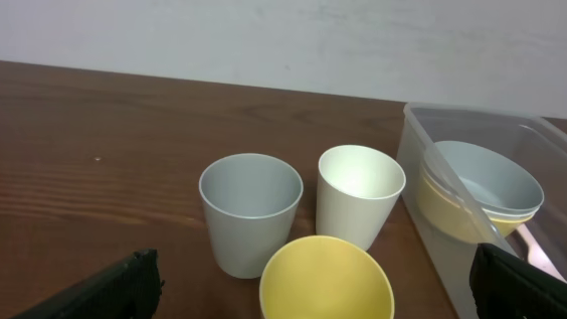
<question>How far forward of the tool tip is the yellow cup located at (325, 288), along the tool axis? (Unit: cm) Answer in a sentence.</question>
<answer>The forward distance from the fingertips along the tool axis to the yellow cup located at (325, 288) is 9.0 cm.</answer>
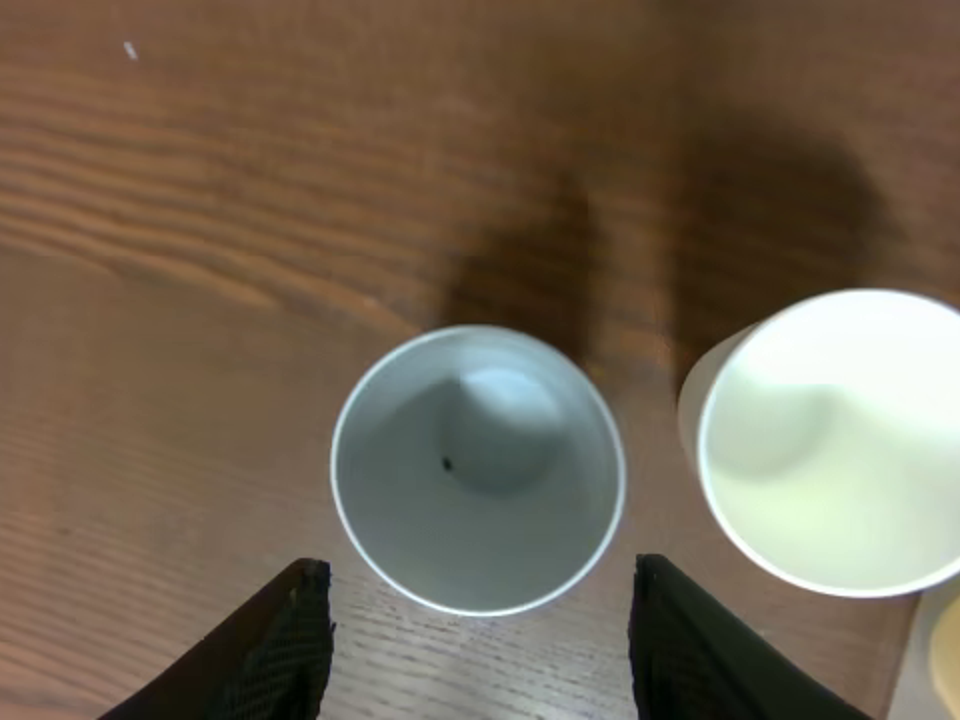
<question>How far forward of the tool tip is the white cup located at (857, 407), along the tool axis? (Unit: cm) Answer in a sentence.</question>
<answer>The forward distance from the fingertips along the tool axis to the white cup located at (857, 407) is 12.6 cm.</answer>
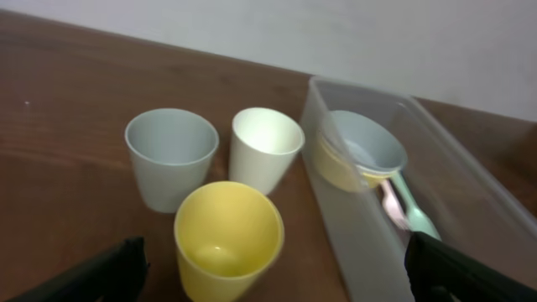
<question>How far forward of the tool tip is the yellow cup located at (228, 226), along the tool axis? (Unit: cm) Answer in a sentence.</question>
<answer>The forward distance from the fingertips along the tool axis to the yellow cup located at (228, 226) is 11.7 cm.</answer>
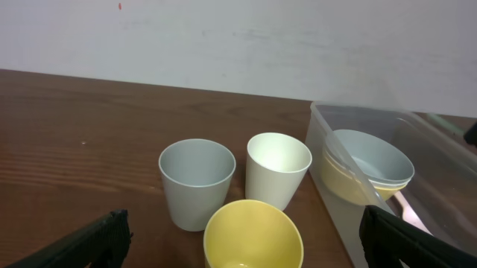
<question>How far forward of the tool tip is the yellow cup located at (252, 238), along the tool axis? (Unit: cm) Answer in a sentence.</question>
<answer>The forward distance from the fingertips along the tool axis to the yellow cup located at (252, 238) is 8.9 cm.</answer>
